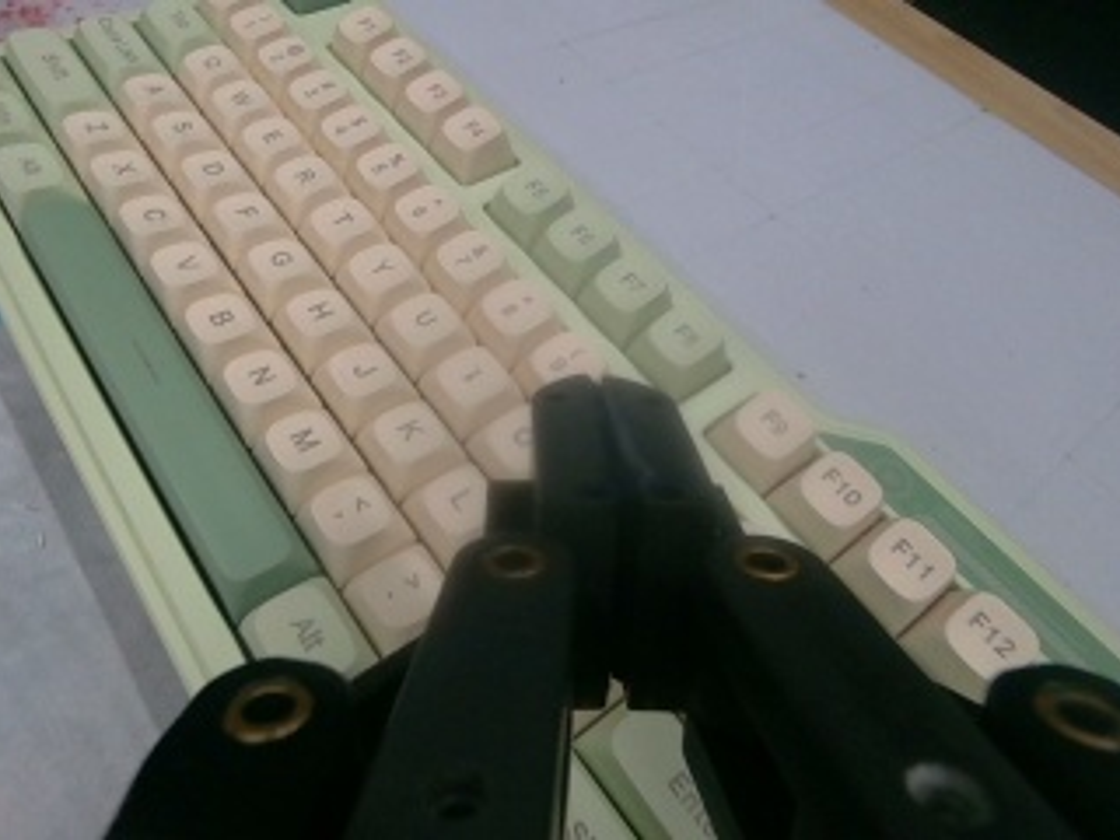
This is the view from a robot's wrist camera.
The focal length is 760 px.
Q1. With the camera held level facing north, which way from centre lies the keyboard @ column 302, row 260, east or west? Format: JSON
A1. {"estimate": "west"}

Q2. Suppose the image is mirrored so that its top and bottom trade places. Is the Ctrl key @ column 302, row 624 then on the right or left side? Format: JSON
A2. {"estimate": "left"}

